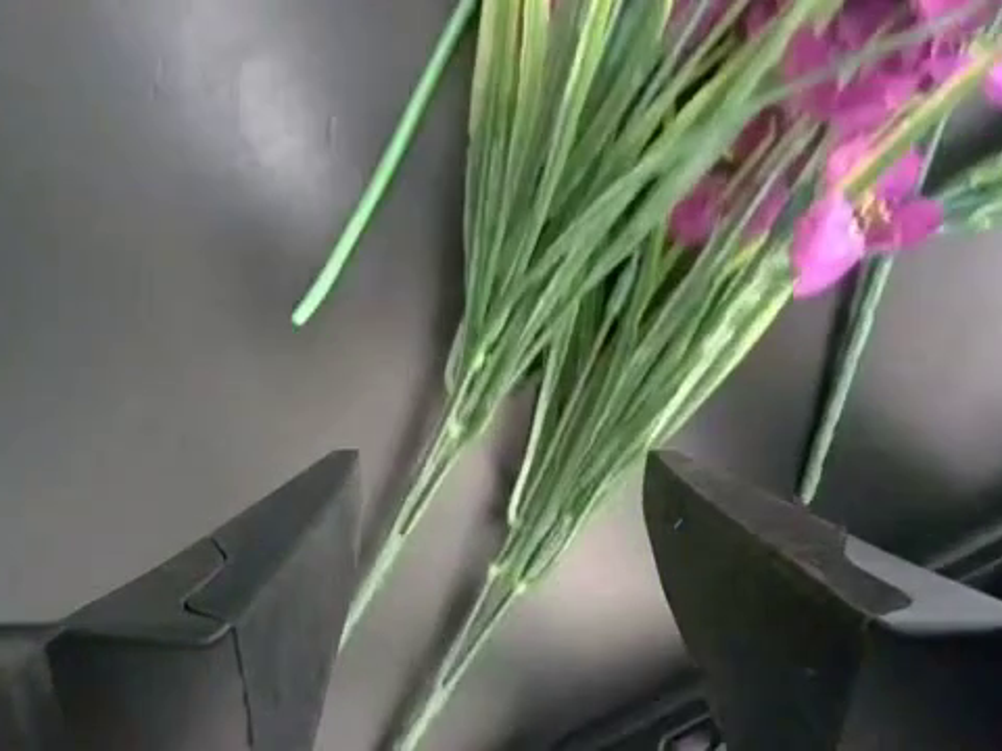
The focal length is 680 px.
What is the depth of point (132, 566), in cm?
20.6
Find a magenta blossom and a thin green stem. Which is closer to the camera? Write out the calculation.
Magenta blossom: at (846, 230), depth ≈ 14.8 cm
Thin green stem: at (360, 226), depth ≈ 18.3 cm
Comparison: 14.8 < 18.3
Closer: magenta blossom
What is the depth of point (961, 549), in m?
0.21
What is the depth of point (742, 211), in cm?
16.6
